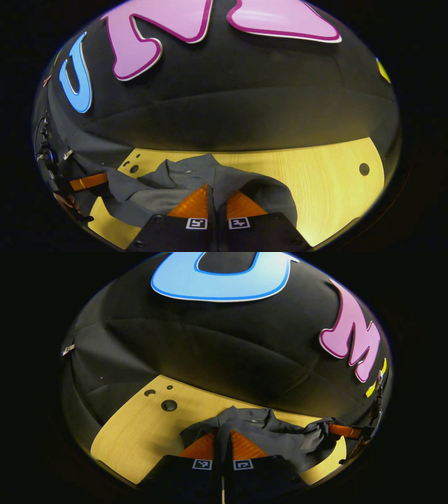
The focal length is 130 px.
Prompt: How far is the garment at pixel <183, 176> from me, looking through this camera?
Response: ~13 inches

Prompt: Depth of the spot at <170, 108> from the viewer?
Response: ~9 inches

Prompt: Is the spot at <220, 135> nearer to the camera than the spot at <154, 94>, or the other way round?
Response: the spot at <154, 94>

